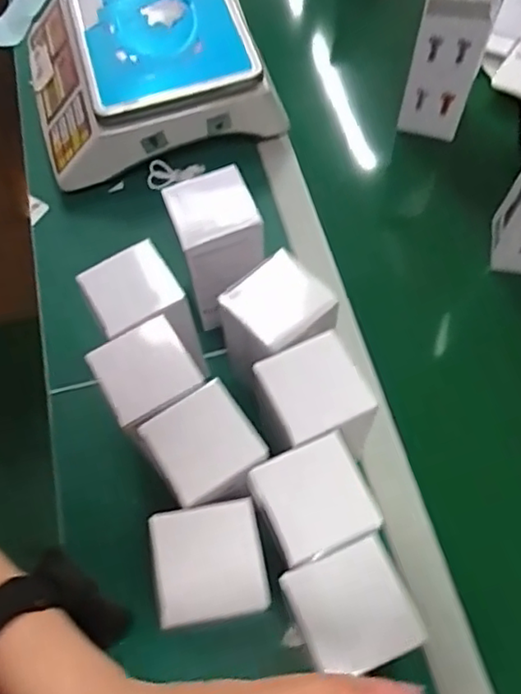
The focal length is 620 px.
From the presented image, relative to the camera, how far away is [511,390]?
84.7 centimetres

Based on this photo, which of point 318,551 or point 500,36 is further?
point 500,36

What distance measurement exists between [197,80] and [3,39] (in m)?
0.421

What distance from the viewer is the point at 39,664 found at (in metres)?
0.297

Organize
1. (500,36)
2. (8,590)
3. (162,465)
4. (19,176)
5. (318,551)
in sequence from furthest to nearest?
(19,176)
(500,36)
(162,465)
(318,551)
(8,590)

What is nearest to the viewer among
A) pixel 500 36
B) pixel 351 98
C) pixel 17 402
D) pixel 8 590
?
pixel 8 590

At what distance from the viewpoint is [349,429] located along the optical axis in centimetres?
55.4

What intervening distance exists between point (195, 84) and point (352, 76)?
67.0 cm

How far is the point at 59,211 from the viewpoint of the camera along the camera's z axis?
762 mm

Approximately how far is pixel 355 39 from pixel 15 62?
642 mm

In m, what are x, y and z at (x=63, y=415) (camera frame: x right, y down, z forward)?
(-0.210, 0.074, 0.646)

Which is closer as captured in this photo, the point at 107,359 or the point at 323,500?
the point at 323,500

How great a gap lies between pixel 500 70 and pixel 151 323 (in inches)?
23.50

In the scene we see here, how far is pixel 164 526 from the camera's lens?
16.54 inches

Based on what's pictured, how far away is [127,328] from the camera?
495 millimetres

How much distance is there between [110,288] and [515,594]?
63.4 cm

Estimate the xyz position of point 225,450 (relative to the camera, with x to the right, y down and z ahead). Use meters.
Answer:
(-0.026, 0.077, 0.458)

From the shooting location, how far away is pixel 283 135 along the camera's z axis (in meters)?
0.780

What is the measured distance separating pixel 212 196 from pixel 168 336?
151mm

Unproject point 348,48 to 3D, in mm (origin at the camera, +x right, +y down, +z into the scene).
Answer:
(171, -582, 1211)

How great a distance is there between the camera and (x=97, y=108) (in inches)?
25.89

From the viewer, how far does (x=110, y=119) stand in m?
0.672
